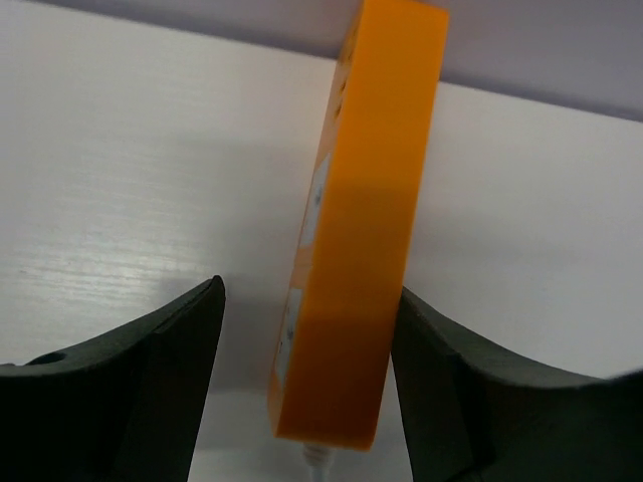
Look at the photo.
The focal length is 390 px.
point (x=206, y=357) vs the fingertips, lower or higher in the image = Lower
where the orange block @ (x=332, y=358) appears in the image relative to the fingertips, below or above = Below
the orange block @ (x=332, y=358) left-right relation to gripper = Right
